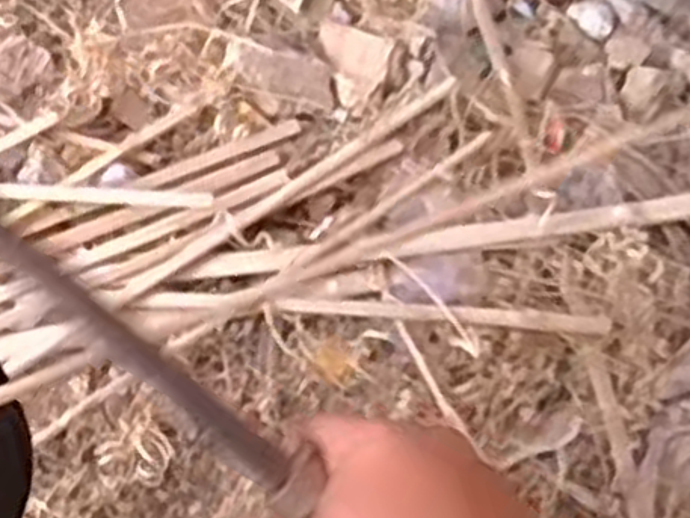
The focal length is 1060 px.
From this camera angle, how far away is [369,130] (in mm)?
987

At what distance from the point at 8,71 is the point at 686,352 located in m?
0.64

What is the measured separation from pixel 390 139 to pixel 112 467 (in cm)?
38.1

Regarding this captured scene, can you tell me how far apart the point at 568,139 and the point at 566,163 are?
2.7cm

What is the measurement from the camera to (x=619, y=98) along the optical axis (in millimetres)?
1061

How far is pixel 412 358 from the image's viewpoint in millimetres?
918

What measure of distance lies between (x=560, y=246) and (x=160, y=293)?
1.120 feet

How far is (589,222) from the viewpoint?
3.152 ft

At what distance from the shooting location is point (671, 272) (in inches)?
37.38

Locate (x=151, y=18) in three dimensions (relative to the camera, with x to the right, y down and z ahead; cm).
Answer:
(-18.9, -23.3, 101.4)

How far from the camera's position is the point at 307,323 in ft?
2.99

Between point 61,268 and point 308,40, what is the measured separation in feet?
1.12

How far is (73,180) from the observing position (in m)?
0.91

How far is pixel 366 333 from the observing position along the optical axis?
921 mm

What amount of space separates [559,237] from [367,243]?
0.524 ft

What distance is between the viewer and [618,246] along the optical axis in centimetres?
94.9

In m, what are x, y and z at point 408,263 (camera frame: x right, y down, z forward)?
(0.049, 0.004, 0.929)

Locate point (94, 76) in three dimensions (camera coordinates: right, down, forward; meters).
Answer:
(-0.234, -0.171, 0.963)
